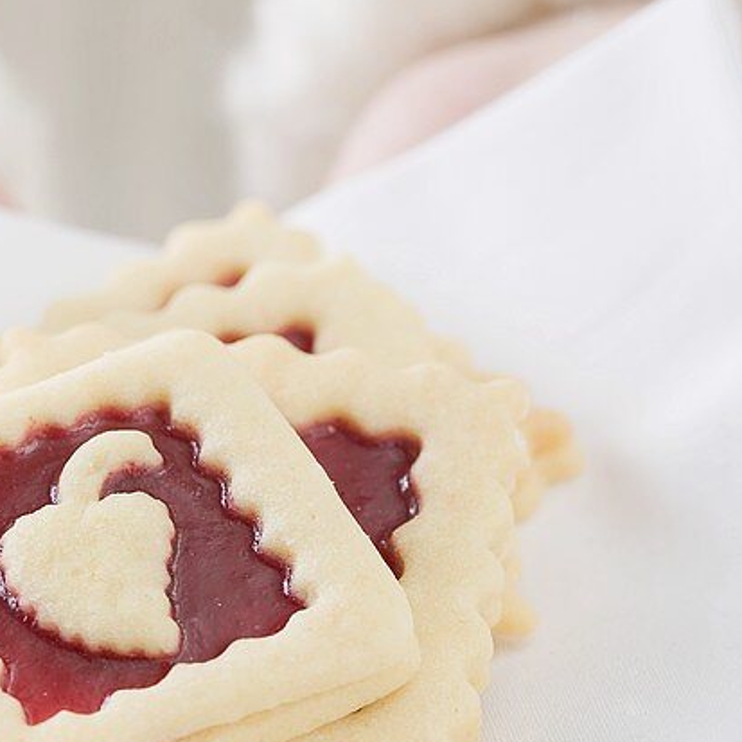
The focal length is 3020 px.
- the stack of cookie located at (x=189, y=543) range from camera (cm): 33
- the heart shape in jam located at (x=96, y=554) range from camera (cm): 33
